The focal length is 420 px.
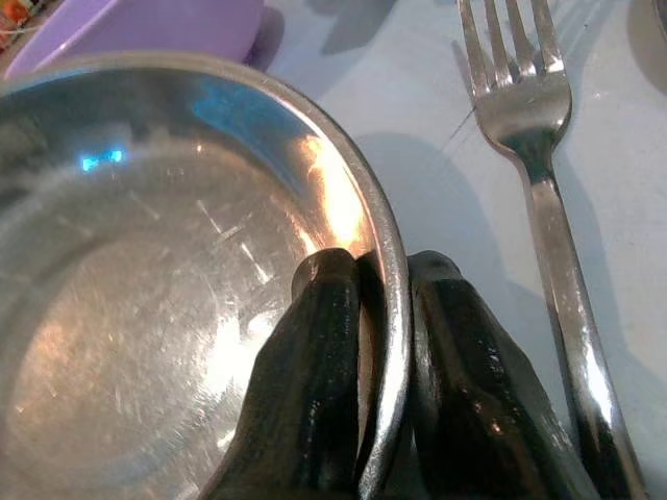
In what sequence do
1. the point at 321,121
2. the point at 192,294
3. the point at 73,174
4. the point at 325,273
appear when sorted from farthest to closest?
the point at 73,174 > the point at 192,294 > the point at 321,121 > the point at 325,273

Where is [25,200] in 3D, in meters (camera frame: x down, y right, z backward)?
(-0.015, -0.106, -0.145)

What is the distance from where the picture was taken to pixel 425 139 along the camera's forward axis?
4.93 inches

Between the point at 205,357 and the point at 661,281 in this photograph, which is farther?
the point at 205,357

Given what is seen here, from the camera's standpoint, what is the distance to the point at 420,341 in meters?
0.07

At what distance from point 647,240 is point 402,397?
63mm

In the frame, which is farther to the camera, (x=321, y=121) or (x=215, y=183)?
(x=215, y=183)

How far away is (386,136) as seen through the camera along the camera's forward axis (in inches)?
5.11

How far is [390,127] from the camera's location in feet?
0.43

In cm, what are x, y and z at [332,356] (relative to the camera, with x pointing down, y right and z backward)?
(1.7, 0.0, -6.3)

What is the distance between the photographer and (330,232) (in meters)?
0.11

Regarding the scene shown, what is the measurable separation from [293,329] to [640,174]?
8.4cm

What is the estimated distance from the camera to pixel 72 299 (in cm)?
13.9

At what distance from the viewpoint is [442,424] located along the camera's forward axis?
6.4cm

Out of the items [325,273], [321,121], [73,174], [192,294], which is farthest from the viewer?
[73,174]

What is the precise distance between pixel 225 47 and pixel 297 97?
0.318 feet

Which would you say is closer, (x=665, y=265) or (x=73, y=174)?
(x=665, y=265)

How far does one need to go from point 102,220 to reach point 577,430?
5.92 inches

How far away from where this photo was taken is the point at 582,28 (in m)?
0.12

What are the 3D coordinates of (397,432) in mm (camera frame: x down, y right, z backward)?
(31, 11, -69)

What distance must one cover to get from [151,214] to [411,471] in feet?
0.38

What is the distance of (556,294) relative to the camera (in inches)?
3.45

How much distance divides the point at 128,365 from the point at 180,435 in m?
0.03
